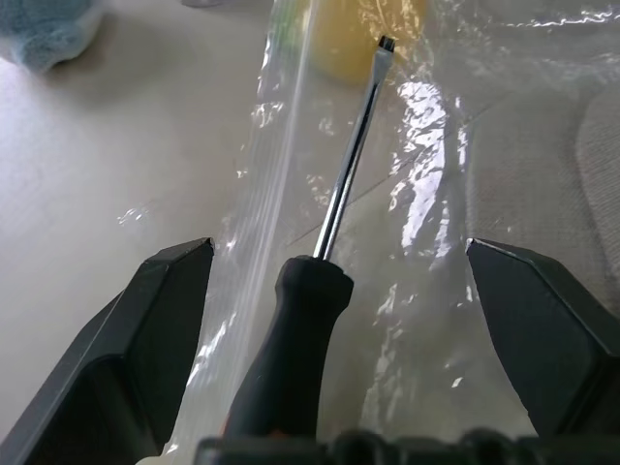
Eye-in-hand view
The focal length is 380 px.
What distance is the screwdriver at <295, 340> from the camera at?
3.2in

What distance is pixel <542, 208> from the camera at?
4.5in

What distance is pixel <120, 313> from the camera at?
2.5in

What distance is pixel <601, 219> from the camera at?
4.3in

